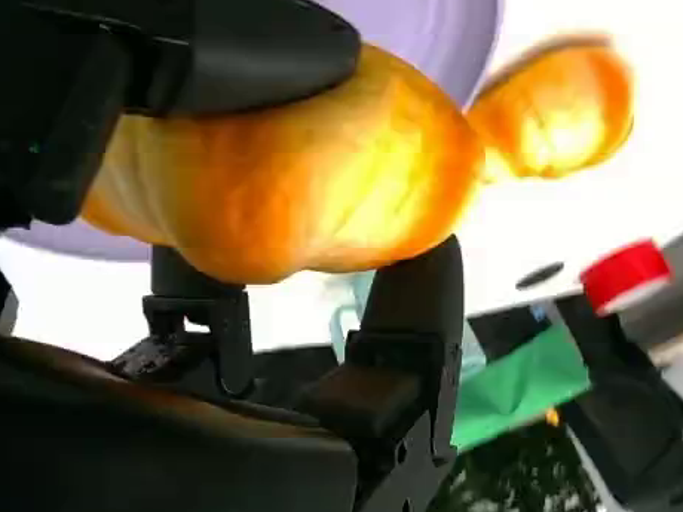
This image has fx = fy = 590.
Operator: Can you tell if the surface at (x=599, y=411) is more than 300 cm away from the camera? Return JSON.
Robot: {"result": false}
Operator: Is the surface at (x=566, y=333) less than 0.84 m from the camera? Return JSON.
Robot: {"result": false}
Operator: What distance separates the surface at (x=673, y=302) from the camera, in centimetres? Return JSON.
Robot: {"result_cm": 195.5}
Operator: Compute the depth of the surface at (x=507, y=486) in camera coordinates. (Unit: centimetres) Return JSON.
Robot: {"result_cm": 401.6}
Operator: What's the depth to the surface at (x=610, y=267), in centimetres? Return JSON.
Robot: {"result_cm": 64.6}
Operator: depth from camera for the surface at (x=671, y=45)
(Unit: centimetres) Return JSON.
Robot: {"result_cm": 30.9}
